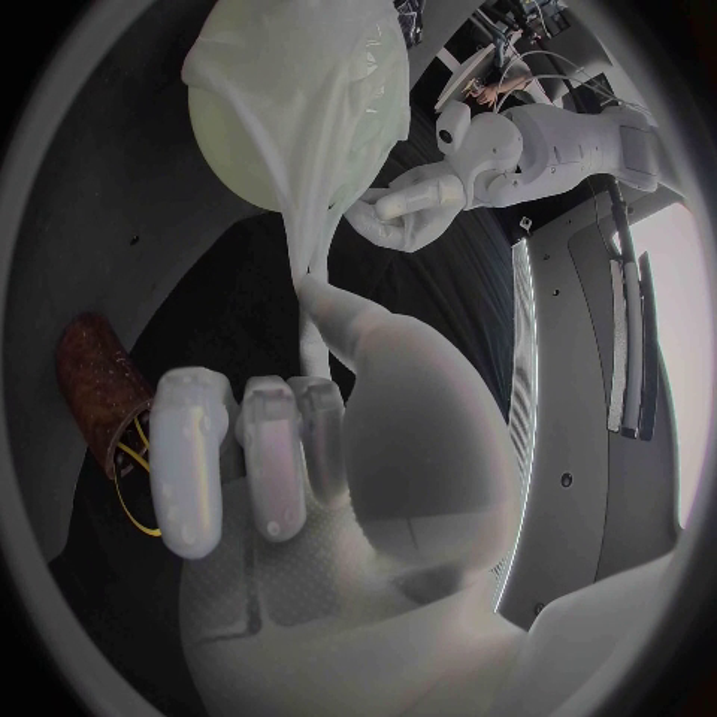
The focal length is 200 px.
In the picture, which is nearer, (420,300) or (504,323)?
(420,300)

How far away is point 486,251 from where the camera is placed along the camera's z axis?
150.4 cm

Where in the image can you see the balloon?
(298, 105)

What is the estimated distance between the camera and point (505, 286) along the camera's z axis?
1606mm

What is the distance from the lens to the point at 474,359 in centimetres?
108.5

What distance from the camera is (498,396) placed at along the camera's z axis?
3.853 ft

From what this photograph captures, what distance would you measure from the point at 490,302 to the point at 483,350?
1.393 ft

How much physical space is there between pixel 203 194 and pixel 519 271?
2.743 m

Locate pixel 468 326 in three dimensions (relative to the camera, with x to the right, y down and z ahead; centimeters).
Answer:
(70.8, -15.7, 111.9)

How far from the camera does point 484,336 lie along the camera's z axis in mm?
1205

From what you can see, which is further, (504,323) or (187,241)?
(504,323)

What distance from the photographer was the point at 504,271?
166.8cm

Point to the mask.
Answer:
(311, 247)

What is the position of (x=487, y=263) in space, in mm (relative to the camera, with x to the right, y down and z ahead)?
(1182, -666, 1469)

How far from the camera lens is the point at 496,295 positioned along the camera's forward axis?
1440mm

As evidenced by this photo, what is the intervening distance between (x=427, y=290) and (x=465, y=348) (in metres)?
0.357

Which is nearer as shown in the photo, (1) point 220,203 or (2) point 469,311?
(1) point 220,203

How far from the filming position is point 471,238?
55.06 inches

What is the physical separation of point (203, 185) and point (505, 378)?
5.797 feet
